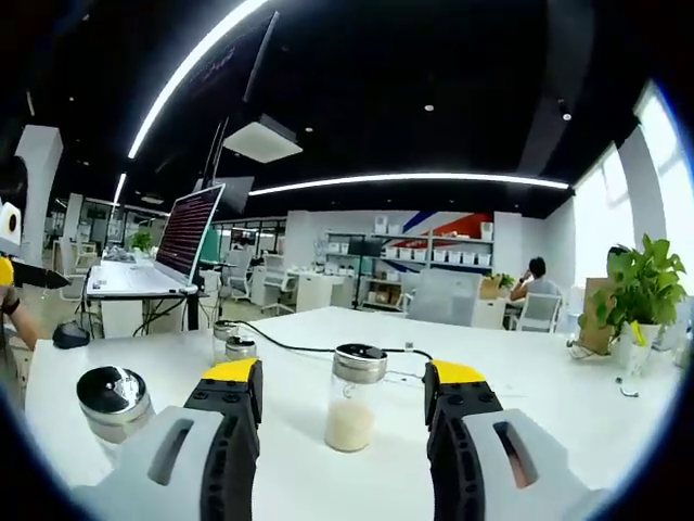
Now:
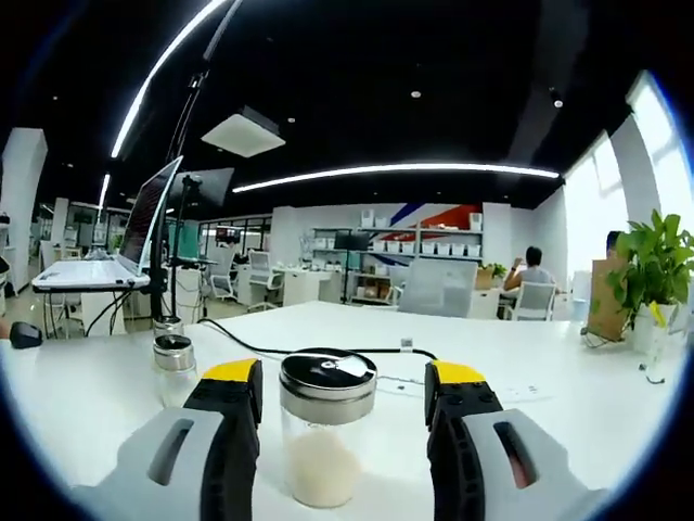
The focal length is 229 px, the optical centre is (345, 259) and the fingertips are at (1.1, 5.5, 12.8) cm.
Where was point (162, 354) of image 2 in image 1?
[233, 350]
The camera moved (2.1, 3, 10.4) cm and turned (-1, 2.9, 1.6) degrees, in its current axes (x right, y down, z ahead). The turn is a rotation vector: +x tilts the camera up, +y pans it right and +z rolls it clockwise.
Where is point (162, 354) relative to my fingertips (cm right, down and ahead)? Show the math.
In image 1: (233, 350)
Lens distortion: too large to triangulate
Depth ≈ 15.0 cm
Right of the camera ≈ -17.3 cm
Down from the camera ≈ 8.9 cm
Offset = (right, down, depth) − fingertips = (-17.3, 8.9, 15.0) − (1.1, 5.5, 12.8) = (-18.4, 3.4, 2.2) cm
Between the fingers? no
